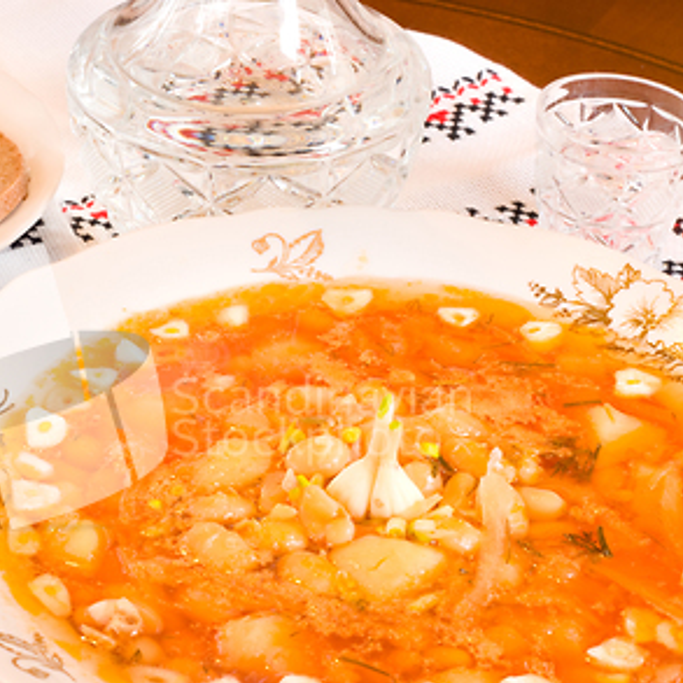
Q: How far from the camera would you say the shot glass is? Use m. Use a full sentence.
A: The shot glass sits 0.484m from the camera.
